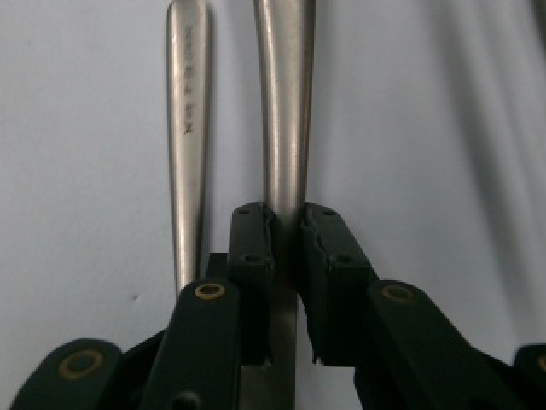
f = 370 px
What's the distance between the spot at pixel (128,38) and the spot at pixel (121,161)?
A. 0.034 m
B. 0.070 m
A.
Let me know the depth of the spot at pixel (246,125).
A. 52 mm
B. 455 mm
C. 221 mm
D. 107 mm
D.
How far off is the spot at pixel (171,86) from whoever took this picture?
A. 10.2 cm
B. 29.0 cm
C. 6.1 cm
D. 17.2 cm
A.
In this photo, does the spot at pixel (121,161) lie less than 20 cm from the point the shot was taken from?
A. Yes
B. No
A.
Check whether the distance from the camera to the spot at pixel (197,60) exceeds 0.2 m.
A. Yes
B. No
B.
